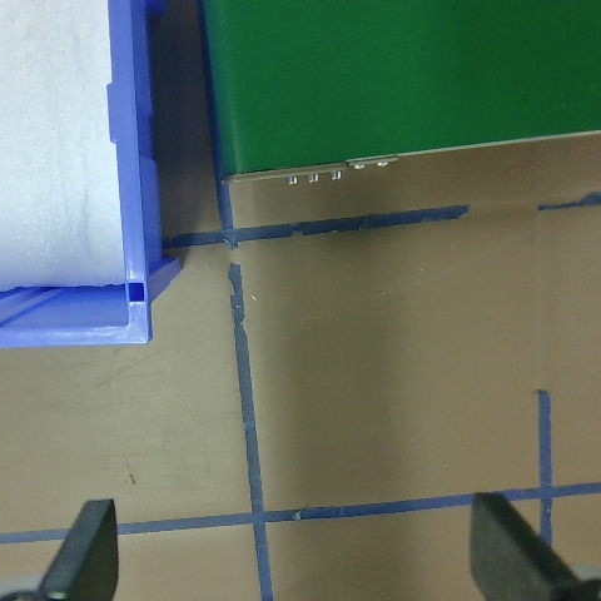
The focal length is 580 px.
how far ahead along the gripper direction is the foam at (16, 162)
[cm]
25.7 cm
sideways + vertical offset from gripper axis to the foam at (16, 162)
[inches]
left 6.8 in, up 5.0 in
